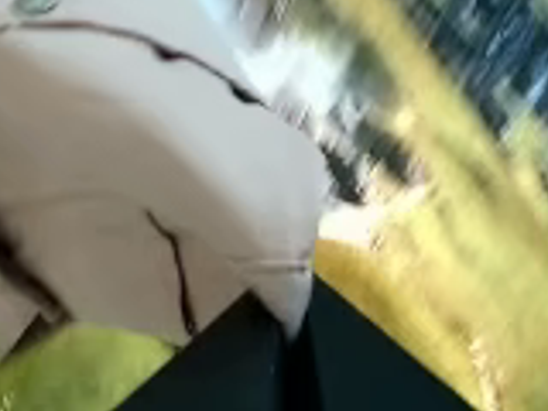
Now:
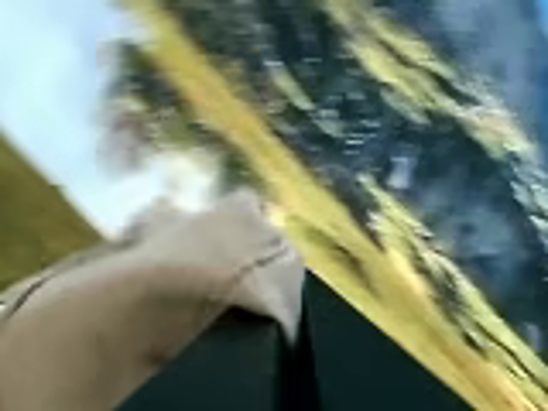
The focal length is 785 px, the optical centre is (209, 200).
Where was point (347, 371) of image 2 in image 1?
on the gripper
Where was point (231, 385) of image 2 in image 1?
on the gripper
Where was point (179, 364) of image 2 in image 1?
on the gripper
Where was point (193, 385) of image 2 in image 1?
on the gripper
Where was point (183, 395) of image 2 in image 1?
on the gripper
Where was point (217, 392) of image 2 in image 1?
on the gripper
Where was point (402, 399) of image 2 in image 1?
on the gripper
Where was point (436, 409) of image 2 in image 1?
on the gripper
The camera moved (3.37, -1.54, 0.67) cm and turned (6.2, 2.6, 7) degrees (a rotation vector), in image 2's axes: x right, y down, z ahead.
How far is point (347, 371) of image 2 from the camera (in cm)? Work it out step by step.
Same point in image 1: it moves with the camera, so can't triangulate
Depth ≈ 11.4 cm
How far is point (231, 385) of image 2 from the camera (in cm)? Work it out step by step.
Same point in image 1: it moves with the camera, so can't triangulate
Depth ≈ 10.8 cm
